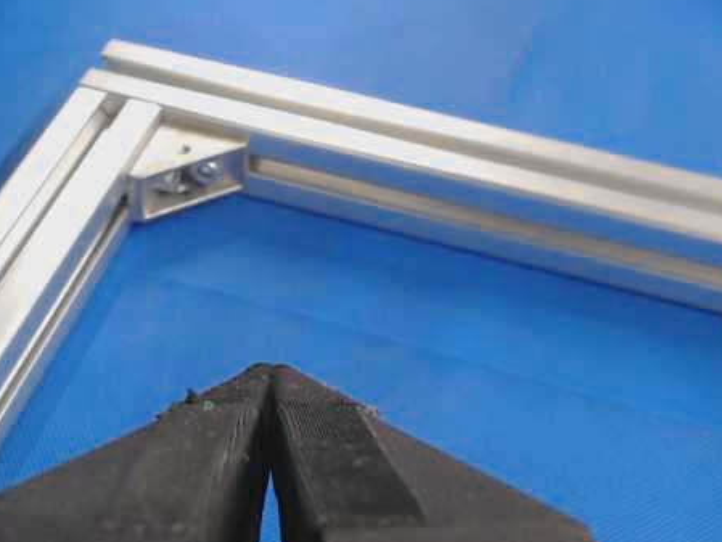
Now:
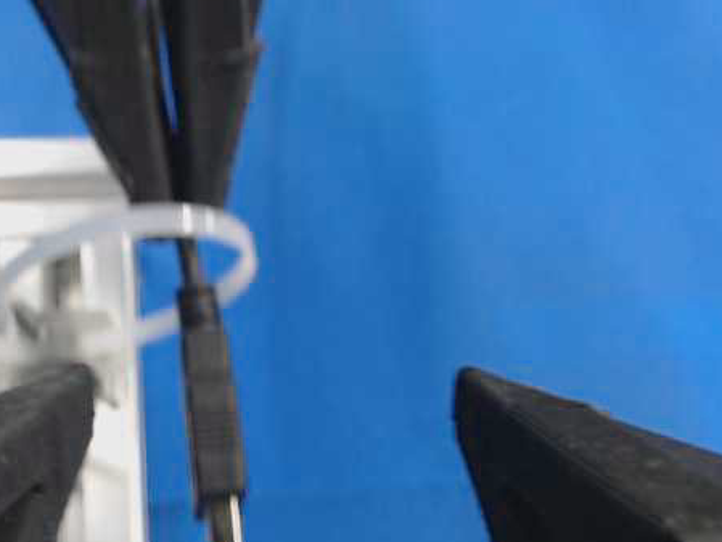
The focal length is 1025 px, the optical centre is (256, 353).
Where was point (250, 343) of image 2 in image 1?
out of view
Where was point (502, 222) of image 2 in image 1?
out of view
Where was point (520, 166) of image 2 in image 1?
out of view
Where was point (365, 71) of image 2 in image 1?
out of view
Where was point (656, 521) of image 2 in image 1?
on the gripper
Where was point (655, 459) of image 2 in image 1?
on the gripper
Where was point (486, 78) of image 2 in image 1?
out of view
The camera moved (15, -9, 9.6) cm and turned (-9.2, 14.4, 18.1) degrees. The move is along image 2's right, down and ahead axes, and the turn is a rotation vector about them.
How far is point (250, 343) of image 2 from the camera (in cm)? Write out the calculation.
Same point in image 1: out of view, so can't triangulate
Depth by eye: about 24.1 cm
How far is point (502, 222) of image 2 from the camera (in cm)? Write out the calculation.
Same point in image 1: out of view, so can't triangulate
Depth by eye: about 26.7 cm
